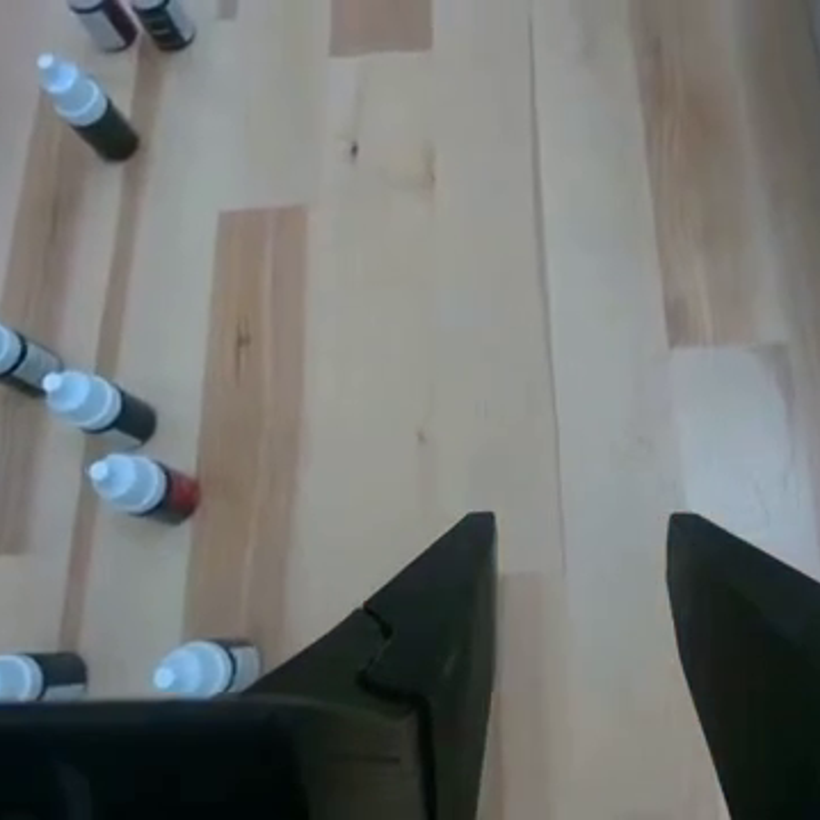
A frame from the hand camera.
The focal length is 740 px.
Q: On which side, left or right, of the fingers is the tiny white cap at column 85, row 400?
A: Left.
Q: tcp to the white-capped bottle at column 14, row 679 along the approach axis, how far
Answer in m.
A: Roughly 0.082m.
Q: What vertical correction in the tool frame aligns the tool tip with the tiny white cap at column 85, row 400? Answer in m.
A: Down: 0.025m.
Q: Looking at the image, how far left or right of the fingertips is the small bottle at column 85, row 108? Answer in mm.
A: Left: 178mm.
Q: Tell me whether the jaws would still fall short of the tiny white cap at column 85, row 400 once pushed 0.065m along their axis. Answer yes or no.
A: Yes.
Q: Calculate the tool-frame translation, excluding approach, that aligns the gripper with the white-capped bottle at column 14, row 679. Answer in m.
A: Left: 0.160m, down: 0.097m.
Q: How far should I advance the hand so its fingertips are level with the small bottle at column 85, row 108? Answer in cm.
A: Roughly 21.5cm.
